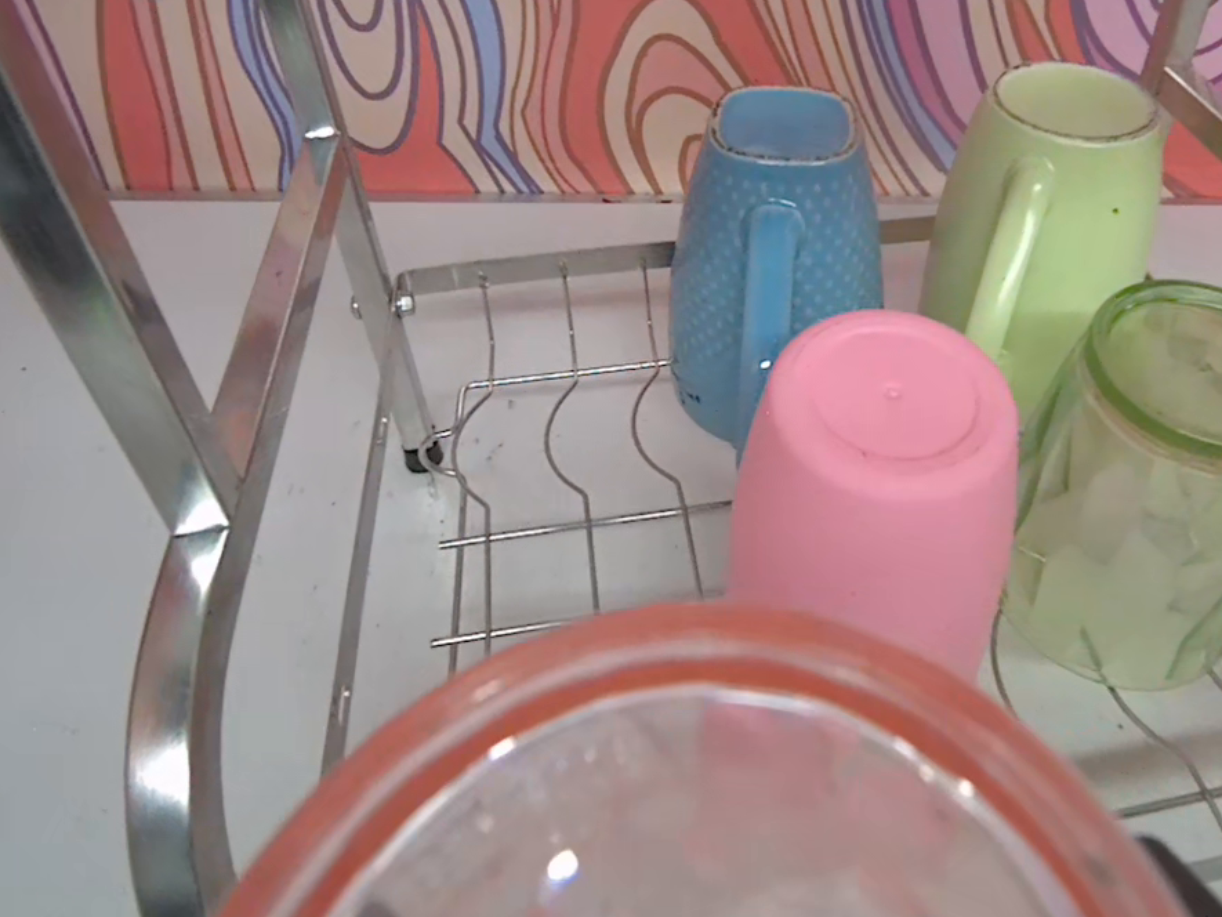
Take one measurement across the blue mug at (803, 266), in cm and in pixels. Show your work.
True size: about 7.0 cm
Edges: (673, 272), (880, 263)
Size in pixels = sqrt((880 - 673)^2 + (272 - 263)^2) = 207 px
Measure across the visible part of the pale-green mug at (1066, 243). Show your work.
True size: about 7.2 cm
Edges: (938, 215), (1146, 262)
Size in pixels = sqrt((1146 - 938)^2 + (262 - 215)^2) = 213 px
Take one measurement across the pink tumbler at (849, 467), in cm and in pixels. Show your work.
True size: about 6.2 cm
Edges: (751, 436), (1014, 520)
Size in pixels = sqrt((1014 - 751)^2 + (520 - 436)^2) = 276 px
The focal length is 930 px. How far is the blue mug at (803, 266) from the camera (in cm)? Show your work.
Depth = focal length * true size / size in pixels = 930 * 7.0 / 207 = 31.4 cm
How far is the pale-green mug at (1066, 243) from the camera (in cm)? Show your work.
Depth = focal length * true size / size in pixels = 930 * 7.2 / 213 = 31.4 cm
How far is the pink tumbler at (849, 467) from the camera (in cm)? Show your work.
Depth = focal length * true size / size in pixels = 930 * 6.2 / 276 = 20.9 cm
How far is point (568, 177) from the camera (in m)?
0.589
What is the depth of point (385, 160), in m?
0.582
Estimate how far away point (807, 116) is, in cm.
30.6
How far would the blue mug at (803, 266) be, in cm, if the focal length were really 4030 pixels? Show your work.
Depth = focal length * true size / size in pixels = 4030 * 7.0 / 207 = 136.3 cm
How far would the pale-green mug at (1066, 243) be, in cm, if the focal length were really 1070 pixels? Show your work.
Depth = focal length * true size / size in pixels = 1070 * 7.2 / 213 = 36.2 cm
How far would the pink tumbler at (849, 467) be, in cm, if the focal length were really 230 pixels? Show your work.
Depth = focal length * true size / size in pixels = 230 * 6.2 / 276 = 5.2 cm
